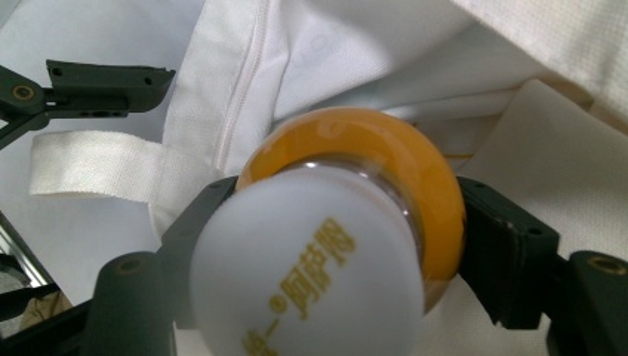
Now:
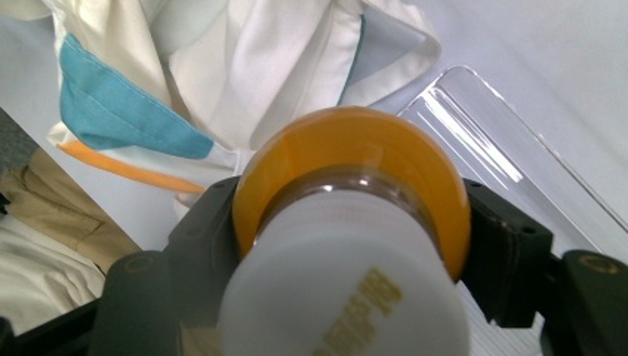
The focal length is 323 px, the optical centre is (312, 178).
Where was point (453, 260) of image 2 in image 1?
on the gripper
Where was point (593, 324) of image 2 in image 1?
on the gripper
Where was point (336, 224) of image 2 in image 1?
moved
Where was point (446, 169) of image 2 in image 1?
moved
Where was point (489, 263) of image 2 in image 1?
on the gripper
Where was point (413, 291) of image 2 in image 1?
moved
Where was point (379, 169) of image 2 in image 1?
moved
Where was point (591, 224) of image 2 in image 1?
out of view
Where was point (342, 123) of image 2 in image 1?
moved
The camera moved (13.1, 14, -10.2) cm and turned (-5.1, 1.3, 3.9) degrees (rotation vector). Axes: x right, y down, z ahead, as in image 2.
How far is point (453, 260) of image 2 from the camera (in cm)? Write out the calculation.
Same point in image 1: it moves with the camera, so can't triangulate
Depth ~ 8.1 cm
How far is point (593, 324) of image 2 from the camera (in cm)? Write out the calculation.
Same point in image 1: it moves with the camera, so can't triangulate
Depth ~ 5.2 cm
